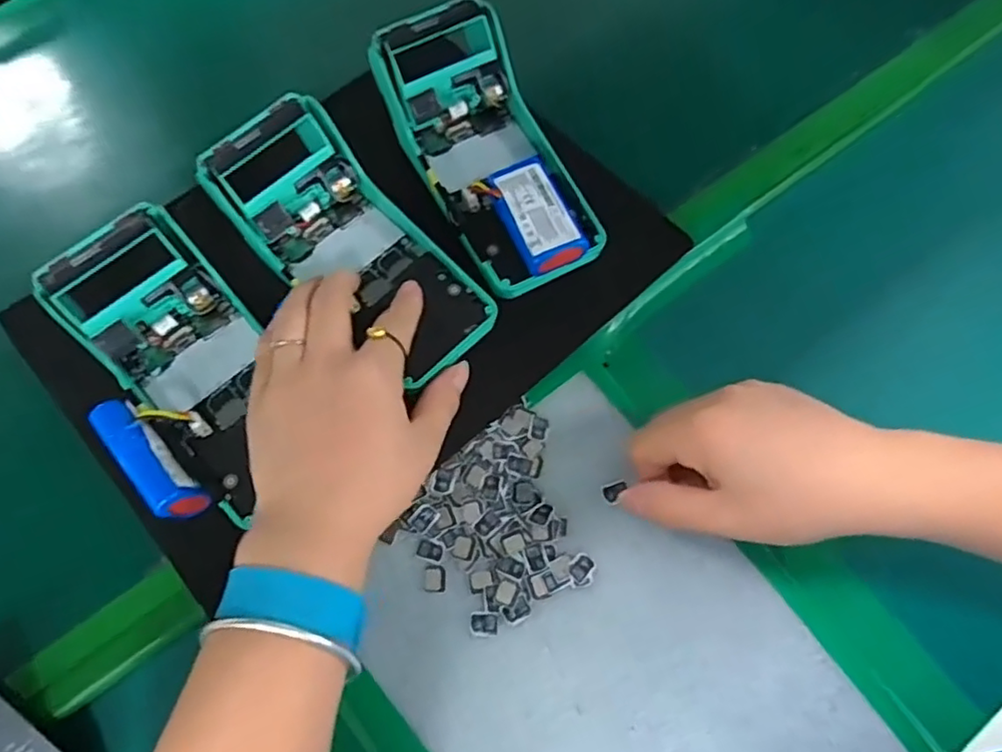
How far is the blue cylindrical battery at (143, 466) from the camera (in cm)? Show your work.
Opposite edges: (96, 406), (194, 517)
Physical span ≈ 7.6 cm
Apparent span = sqrt((194 - 96)^2 + (517 - 406)^2) = 148 px
Focal length ≈ 620 px
Depth = focal length * physical span / apparent span = 620 * 7.6 / 148 = 31.8 cm
